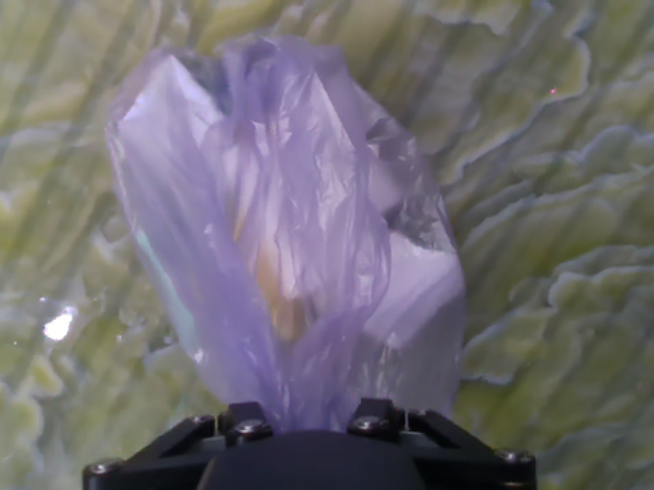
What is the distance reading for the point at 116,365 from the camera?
0.482 m

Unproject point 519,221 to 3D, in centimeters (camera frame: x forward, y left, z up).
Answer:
(48.8, -15.2, 1.9)

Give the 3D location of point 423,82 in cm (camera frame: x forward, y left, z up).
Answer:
(45.0, -7.0, 11.9)

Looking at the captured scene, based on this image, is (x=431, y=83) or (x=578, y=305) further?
(x=578, y=305)

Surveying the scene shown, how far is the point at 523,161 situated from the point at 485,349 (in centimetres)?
15.8

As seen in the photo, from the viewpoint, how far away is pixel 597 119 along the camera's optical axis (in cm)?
47.3

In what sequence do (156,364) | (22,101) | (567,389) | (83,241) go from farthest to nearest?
(567,389)
(156,364)
(83,241)
(22,101)

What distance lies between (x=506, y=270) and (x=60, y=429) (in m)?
0.378

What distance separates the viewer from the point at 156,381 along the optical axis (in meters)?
0.489

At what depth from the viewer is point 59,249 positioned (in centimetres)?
45.1

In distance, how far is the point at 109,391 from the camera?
0.487 meters

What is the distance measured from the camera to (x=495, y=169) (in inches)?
18.66

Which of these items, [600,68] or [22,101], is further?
[600,68]

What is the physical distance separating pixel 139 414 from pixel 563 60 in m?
0.426

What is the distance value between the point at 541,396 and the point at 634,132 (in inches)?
9.07

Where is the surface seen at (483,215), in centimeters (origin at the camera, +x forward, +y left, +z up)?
(48.3, -12.2, 2.3)

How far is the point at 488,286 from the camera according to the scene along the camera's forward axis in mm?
500

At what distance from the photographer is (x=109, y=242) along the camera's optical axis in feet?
1.490

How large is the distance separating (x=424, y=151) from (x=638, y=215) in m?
0.186

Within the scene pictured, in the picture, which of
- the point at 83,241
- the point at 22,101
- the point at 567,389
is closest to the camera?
the point at 22,101

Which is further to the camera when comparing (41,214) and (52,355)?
(52,355)

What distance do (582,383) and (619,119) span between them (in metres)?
0.224

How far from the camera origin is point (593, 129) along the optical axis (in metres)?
0.475
